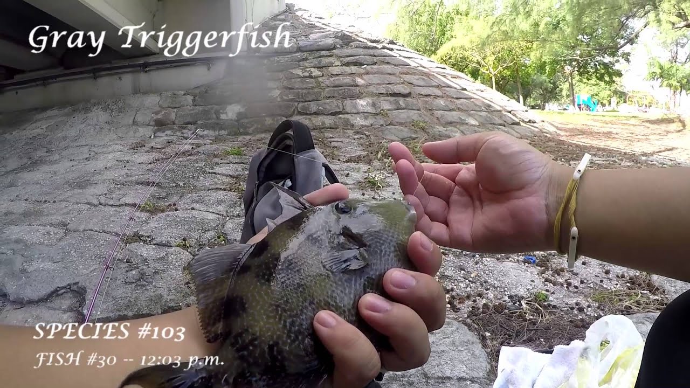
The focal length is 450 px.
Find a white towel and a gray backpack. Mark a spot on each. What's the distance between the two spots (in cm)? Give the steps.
White towel: at (537, 366), depth: about 67.3 cm
Gray backpack: at (287, 174), depth: about 71.0 cm
Difference across the image: about 47.9 cm
Depth difference = 71.0 - 67.3 = 3.7 cm
Total distance = sqrt(difference across the image^2 + depth difference^2) = sqrt(47.9^2 + 3.7^2) = 48.0 cm
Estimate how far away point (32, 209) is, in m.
0.90
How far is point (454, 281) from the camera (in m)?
0.92
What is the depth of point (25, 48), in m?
0.93
